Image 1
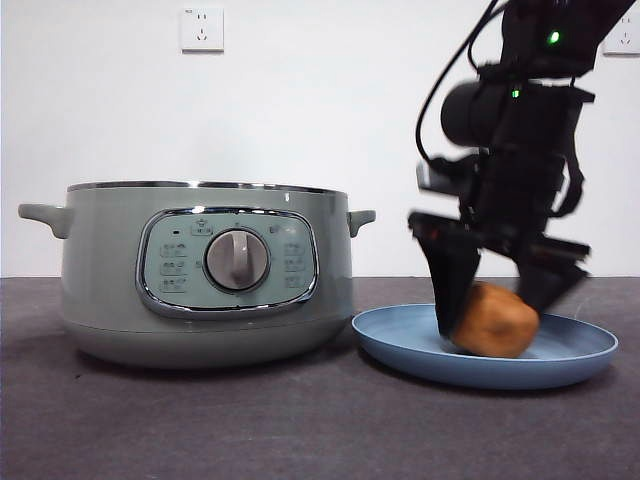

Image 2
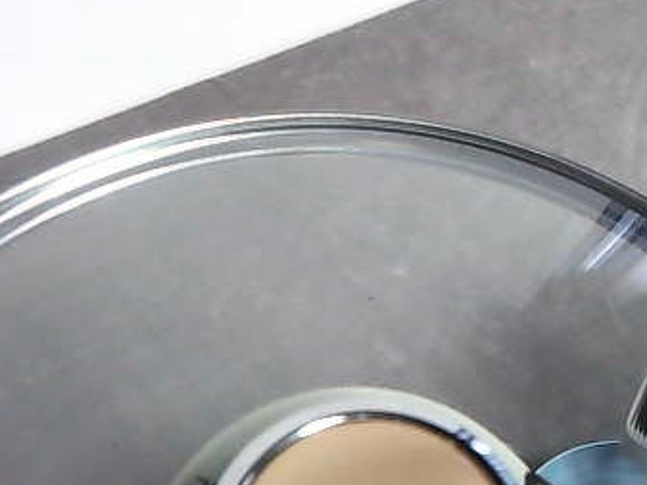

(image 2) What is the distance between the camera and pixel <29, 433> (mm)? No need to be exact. around 219 mm
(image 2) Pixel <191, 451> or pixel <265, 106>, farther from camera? pixel <265, 106>
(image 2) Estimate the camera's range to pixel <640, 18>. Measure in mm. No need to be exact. around 1007 mm
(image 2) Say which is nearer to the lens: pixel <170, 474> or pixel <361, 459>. pixel <361, 459>
